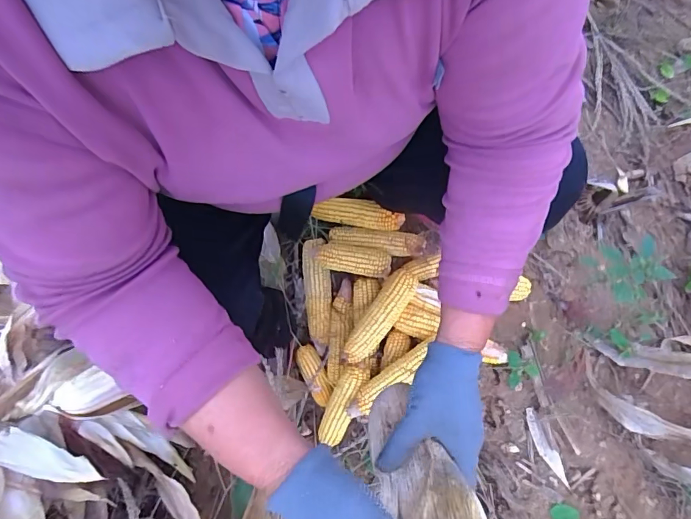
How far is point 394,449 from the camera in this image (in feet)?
1.20

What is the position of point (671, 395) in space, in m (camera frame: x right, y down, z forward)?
(0.596, 0.247, 0.787)

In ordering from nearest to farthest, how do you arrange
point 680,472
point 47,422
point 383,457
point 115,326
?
point 115,326, point 383,457, point 47,422, point 680,472

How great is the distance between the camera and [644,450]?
0.74 metres

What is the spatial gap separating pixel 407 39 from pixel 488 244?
180mm

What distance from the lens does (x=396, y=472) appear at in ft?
1.17

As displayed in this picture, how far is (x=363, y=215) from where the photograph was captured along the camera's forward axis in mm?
808

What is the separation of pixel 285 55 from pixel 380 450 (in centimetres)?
32.2

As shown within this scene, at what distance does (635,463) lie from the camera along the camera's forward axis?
2.466 feet

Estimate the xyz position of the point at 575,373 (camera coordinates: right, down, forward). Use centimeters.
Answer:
(40.2, 19.8, 75.6)

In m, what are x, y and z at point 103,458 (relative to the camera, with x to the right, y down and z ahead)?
(-0.345, 0.285, 0.632)

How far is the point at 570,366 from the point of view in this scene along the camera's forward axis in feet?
2.48

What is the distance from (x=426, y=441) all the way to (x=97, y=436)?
1.673 ft

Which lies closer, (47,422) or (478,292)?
(478,292)

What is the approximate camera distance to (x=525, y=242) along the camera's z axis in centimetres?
38.3

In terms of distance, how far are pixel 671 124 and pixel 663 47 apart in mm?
233

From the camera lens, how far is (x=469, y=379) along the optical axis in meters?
0.38

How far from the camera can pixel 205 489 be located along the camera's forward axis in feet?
2.40

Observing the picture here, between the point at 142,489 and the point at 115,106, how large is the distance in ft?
2.07

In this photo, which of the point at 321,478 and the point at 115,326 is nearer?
the point at 321,478

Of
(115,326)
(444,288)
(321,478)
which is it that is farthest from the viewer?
(444,288)

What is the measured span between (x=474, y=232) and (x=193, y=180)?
0.773 ft

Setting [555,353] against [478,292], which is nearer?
[478,292]
